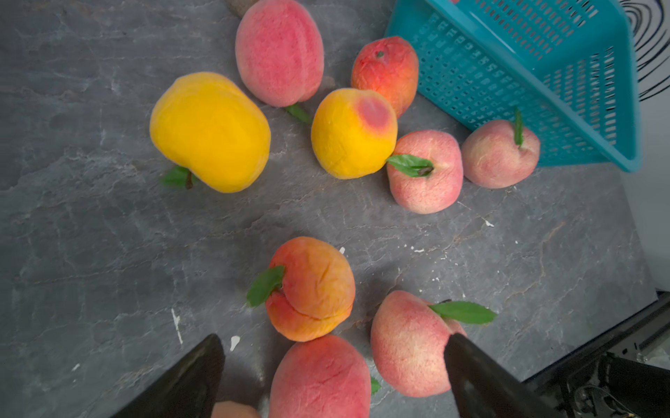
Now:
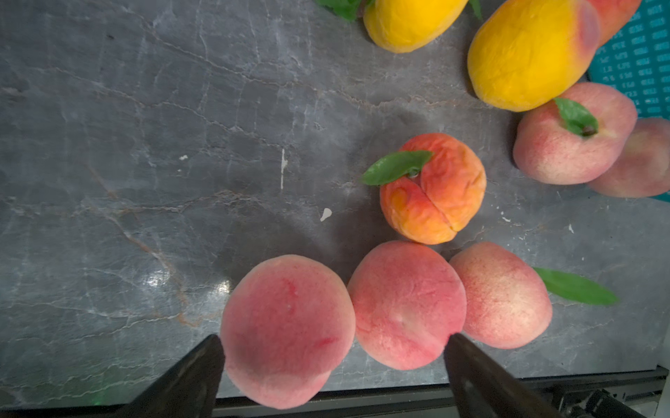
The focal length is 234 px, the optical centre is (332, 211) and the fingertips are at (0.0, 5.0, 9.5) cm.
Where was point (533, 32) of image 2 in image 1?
[335, 133]
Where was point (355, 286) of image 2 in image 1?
[269, 411]
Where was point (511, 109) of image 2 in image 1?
[365, 174]
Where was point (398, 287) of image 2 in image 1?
[288, 405]
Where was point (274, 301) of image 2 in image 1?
out of view
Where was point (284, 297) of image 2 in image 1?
out of view
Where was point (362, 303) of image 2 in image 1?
out of view
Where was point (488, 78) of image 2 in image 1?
[329, 167]
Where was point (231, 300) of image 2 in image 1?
out of view
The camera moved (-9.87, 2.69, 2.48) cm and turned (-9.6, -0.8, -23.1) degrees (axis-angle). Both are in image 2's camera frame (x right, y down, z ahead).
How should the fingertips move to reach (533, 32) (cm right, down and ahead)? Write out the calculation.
Same point in image 1: (335, 133)
Lens distortion: small
Without the rotation = (335, 133) rotated by (9.6, 0.8, 23.1) degrees = (379, 96)
Parallax in x = 379 - 533 = -154 px
Pixels from centre = 379 - 332 = 47 px
Depth = (focal length * move right - pixels from centre * move ahead) / parallax = (234 * (-9.87) - 47 * 2.48) / (-154) = (-2309.58 - 116.56) / (-154) = -2426.14 / (-154) = 15.8 cm
Right of the camera ≈ 13.6 cm
Down from the camera ≈ -11.3 cm
Offset = (right, down, depth) - fingertips = (13.6, -11.3, 15.8) - (0.0, 5.0, 9.5) = (13.6, -16.3, 6.3) cm
Would the fingertips close on that exact spot? no
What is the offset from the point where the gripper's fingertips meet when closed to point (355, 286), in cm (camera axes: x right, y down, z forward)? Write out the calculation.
Same point in image 1: (269, 411)
Lens distortion: small
Without the rotation = (269, 411) rotated by (9.6, 0.8, 23.1) degrees = (221, 317)
Parallax in x = 221 - 355 = -134 px
Pixels from centre = 221 - 332 = -111 px
Depth = (focal length * move right - pixels from centre * move ahead) / parallax = (234 * (-9.87) - (-111) * 2.48) / (-134) = (-2309.58 - (-275.28)) / (-134) = -2034.3 / (-134) = 15.2 cm
Right of the camera ≈ 1.5 cm
Down from the camera ≈ 4.6 cm
Offset = (right, down, depth) - fingertips = (1.5, 4.6, 15.2) - (0.0, 5.0, 9.5) = (1.5, -0.4, 5.7) cm
Would the fingertips close on that exact spot? no
